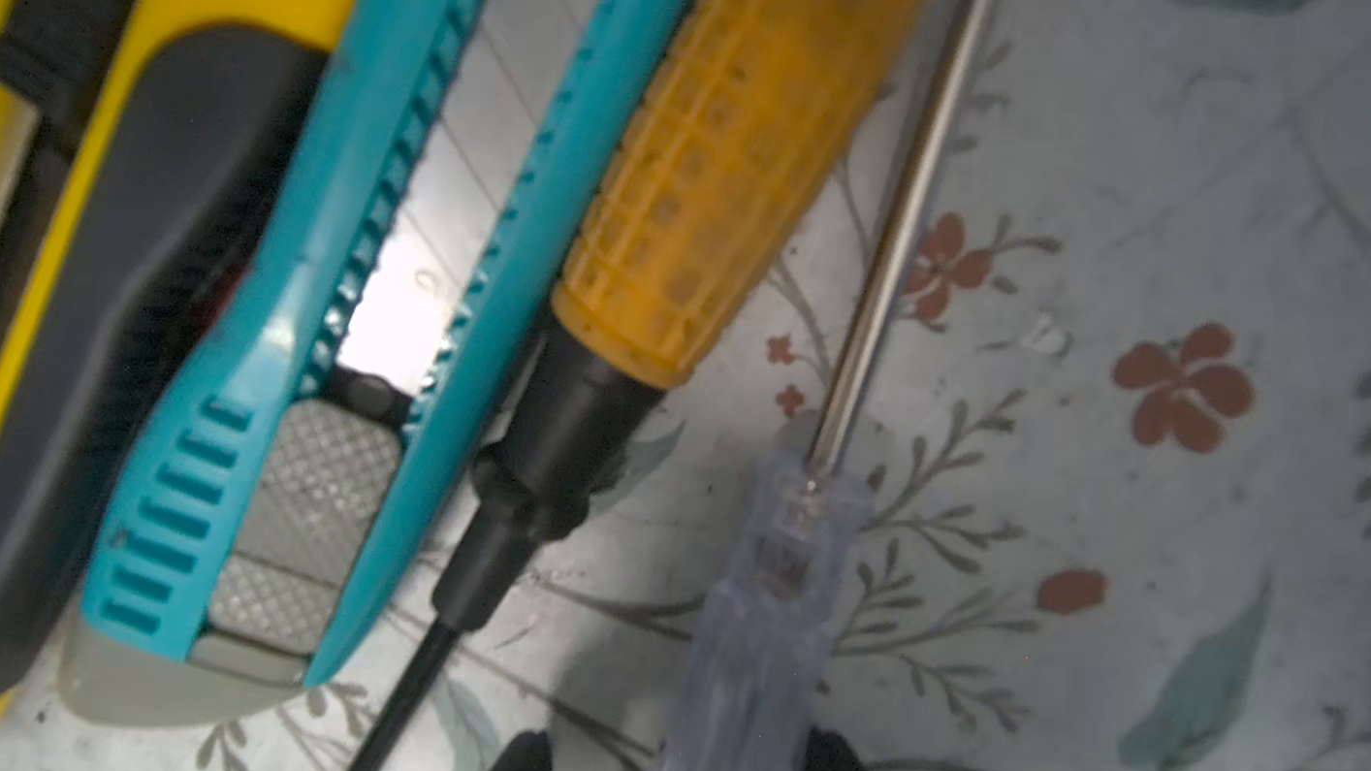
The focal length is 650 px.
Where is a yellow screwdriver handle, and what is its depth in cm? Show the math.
Pixel: (806, 9)
Edges: (668, 56), (838, 156)
Size in pixels = sqrt((838 - 668)**2 + (156 - 56)**2) = 197 px
Real size ~ 2.0 cm
Depth = focal length * real size / size in pixels = 650 * 2.0 / 197 = 6.6 cm
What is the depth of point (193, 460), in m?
0.08
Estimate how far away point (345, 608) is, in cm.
8.6
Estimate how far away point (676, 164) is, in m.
0.07
